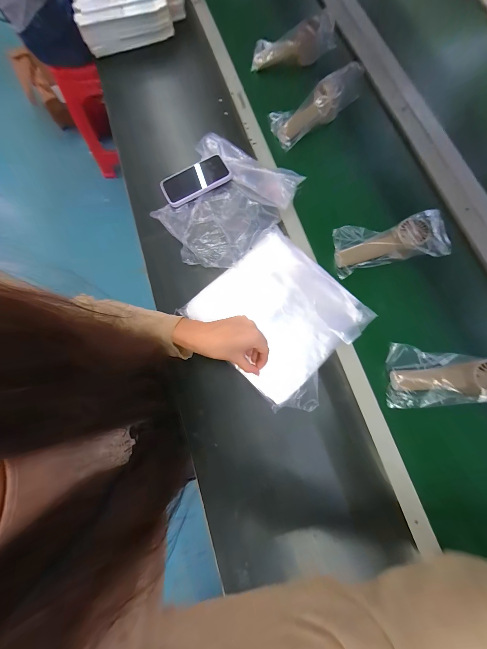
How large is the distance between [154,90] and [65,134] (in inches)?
45.65

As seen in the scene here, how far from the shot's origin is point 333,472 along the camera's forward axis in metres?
0.431

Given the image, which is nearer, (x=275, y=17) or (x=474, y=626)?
(x=474, y=626)

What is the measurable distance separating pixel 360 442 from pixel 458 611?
7.95 inches

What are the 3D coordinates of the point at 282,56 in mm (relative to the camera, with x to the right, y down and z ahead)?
(94, -646, 567)

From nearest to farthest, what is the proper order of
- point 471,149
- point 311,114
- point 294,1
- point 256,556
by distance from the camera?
point 256,556, point 311,114, point 294,1, point 471,149

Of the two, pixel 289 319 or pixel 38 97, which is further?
pixel 38 97

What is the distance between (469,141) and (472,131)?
3.6 centimetres

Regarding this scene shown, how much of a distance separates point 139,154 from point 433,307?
1.074 meters

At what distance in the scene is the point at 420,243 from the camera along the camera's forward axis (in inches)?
16.45

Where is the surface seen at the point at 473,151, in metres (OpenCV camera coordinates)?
(1.031, -0.778, 1.054)

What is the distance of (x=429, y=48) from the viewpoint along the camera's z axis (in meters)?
0.919

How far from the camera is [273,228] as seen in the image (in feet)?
1.541

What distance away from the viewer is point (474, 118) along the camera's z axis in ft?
3.383

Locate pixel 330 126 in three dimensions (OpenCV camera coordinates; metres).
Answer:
(0.198, -0.451, 0.537)

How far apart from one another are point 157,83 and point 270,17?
561mm

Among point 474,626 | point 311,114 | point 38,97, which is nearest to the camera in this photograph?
point 474,626

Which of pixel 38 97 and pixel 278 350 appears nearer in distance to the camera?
pixel 278 350

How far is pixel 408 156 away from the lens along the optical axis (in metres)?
0.557

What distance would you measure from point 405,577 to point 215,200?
2.215 ft

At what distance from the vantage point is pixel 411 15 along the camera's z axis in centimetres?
83.8

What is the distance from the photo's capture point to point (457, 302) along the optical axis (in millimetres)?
450

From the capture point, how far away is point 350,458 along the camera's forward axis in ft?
1.410
